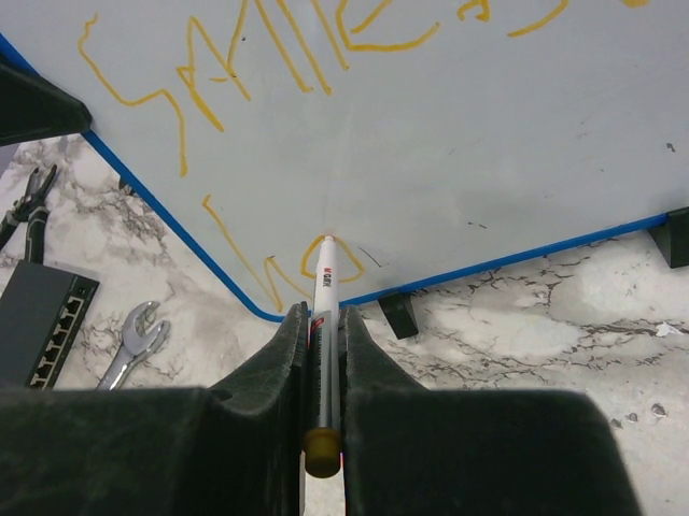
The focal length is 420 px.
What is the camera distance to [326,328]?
13.2 centimetres

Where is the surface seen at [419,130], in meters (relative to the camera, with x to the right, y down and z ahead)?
(0.029, -0.053, 0.169)

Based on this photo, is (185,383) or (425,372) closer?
(425,372)

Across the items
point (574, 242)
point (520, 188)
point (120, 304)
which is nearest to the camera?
point (520, 188)

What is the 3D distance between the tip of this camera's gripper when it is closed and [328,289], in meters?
0.016

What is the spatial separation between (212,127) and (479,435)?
0.175m

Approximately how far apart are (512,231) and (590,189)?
0.038 m

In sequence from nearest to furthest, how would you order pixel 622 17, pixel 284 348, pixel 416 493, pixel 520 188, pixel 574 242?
pixel 416 493
pixel 284 348
pixel 622 17
pixel 520 188
pixel 574 242

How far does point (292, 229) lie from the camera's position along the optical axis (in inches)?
8.45

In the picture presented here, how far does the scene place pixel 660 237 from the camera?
20.5 centimetres

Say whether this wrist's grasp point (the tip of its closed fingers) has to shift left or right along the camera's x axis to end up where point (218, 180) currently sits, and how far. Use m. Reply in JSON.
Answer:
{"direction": "left", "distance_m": 0.055}

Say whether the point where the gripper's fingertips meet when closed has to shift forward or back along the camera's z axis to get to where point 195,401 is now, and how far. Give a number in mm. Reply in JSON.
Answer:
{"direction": "back", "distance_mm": 109}

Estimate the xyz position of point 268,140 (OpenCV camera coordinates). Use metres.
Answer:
(-0.034, -0.052, 0.180)

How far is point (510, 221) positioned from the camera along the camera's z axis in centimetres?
20.1

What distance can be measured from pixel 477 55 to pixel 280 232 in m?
0.121

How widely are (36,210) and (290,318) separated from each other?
47.4 cm

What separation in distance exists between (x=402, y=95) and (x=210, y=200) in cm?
10.4

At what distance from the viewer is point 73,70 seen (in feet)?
0.543

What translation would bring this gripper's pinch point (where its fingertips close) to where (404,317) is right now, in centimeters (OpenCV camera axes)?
(3.7, 1.2, 8.7)

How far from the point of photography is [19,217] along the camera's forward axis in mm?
481

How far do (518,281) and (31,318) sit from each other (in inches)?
15.82

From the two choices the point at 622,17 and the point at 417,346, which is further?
the point at 417,346

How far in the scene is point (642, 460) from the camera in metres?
0.186

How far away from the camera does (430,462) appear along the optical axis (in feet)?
0.104

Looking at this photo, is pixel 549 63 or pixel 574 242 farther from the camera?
pixel 574 242

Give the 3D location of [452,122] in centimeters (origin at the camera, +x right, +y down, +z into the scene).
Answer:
(4.1, -5.5, 16.5)

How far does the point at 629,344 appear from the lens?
203 mm
